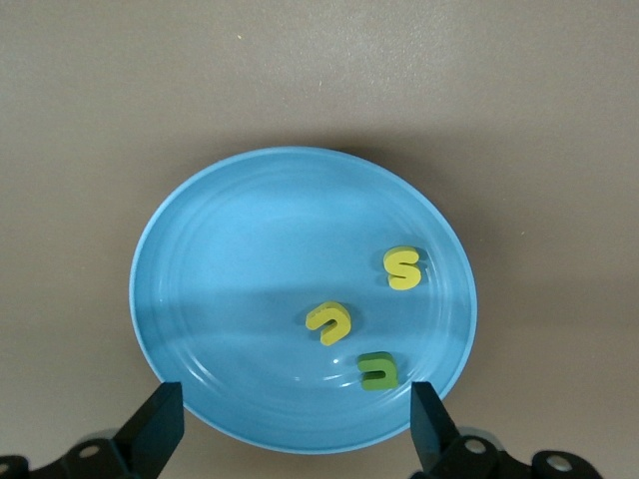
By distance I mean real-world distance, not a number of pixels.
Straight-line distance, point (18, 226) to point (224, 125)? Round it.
roughly 15 cm
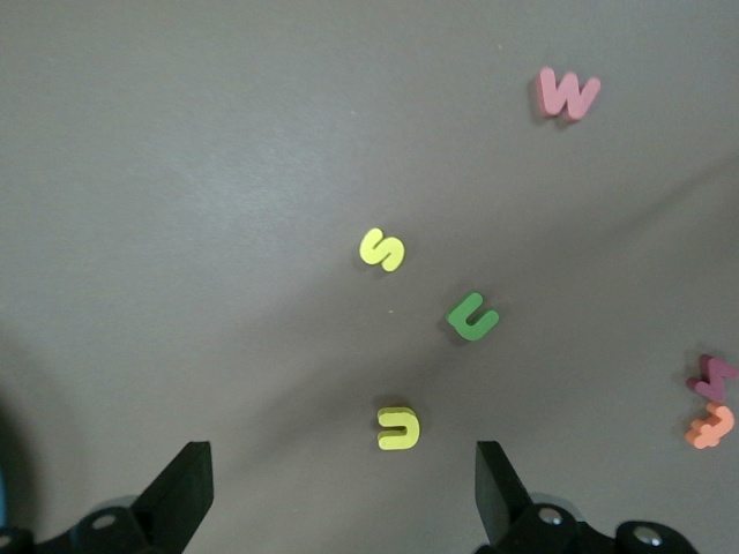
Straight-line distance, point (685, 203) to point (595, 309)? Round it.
roughly 8 cm
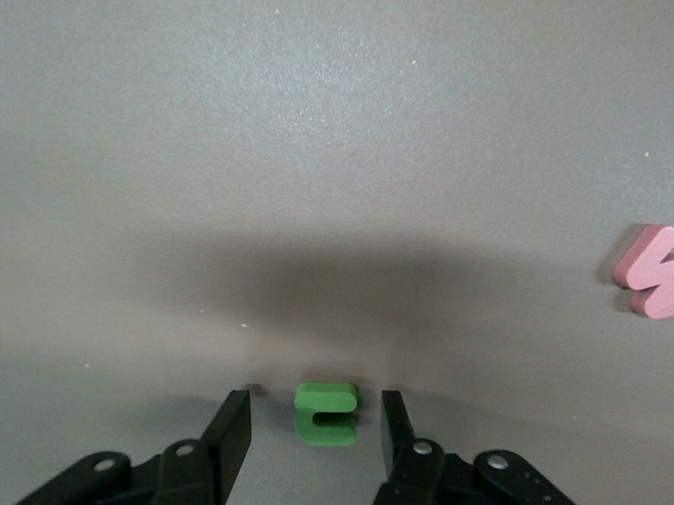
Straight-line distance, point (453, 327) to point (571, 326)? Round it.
roughly 5 cm
